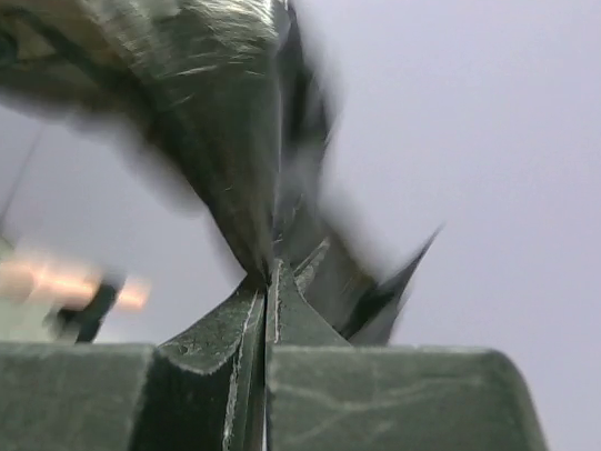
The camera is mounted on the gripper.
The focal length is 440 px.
From the viewpoint of this photo, the spot at column 70, row 151 is 0.847 metres away.
From where the picture was taken, the spot at column 567, row 324 is about 0.539 metres away.
The direct distance between the spot at column 500, row 174 and the spot at column 483, row 146 works out to 0.042 metres.
Along the camera's viewing axis, the spot at column 483, row 146 is 0.553 metres out.
